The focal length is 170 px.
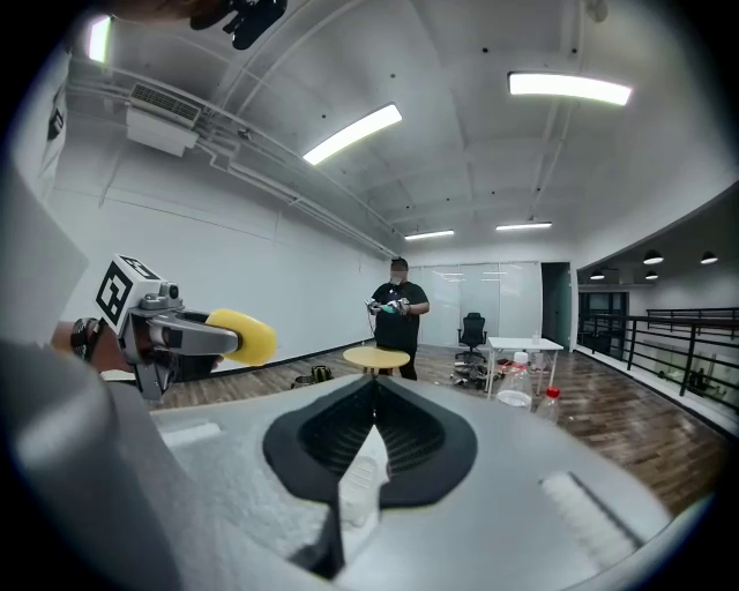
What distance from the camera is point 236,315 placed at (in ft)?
0.54

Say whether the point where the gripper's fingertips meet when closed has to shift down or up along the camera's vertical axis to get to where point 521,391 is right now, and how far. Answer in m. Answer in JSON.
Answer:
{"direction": "down", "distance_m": 0.166}

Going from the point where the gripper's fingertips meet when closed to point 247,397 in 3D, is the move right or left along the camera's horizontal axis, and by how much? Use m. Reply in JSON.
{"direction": "left", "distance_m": 1.455}

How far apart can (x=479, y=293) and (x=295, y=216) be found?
15.526 feet

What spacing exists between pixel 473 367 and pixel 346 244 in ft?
12.33

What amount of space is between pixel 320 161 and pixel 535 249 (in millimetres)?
5173

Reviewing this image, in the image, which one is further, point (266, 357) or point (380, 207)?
point (380, 207)

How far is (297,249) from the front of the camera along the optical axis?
301.7 centimetres

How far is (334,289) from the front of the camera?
3.81m

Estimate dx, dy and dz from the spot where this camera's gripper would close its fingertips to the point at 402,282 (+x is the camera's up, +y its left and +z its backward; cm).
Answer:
(16.2, -28.4, -168.8)

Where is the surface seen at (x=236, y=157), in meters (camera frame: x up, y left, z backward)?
(1.720, 1.776, -1.516)

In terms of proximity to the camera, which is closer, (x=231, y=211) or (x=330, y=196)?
(x=231, y=211)

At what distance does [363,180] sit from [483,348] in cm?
494.9

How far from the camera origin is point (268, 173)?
2237 millimetres

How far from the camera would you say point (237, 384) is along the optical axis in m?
1.75

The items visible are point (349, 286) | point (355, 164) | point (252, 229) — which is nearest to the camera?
point (252, 229)

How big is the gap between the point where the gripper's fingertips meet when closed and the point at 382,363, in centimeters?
127.8

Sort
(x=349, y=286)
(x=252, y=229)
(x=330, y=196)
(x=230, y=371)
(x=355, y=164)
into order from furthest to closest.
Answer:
(x=349, y=286) > (x=330, y=196) > (x=355, y=164) > (x=252, y=229) > (x=230, y=371)

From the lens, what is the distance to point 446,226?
479.8 cm

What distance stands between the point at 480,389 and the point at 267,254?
12.473 feet

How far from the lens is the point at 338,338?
3899mm

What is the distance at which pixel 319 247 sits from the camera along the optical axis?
3464mm

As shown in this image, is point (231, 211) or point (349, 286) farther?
point (349, 286)

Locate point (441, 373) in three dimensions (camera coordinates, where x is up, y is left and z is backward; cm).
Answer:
(-136.1, -110.6, -267.2)

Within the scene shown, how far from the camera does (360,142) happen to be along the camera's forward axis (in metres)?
2.30

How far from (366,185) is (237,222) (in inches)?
100.42

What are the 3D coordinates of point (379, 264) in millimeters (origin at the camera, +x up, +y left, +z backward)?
(870, -109, -5389)
